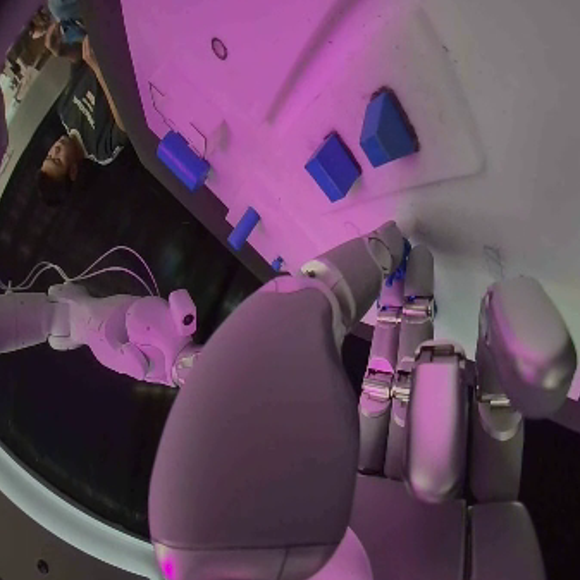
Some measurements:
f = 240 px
Comparing the surface at <353, 155> with the surface at <281, 119>, the nearer to the camera is the surface at <353, 155>.
The image puts the surface at <191, 124> at a depth of 17.0 cm.
The range from the camera to the surface at <329, 74> is 9.2 cm.
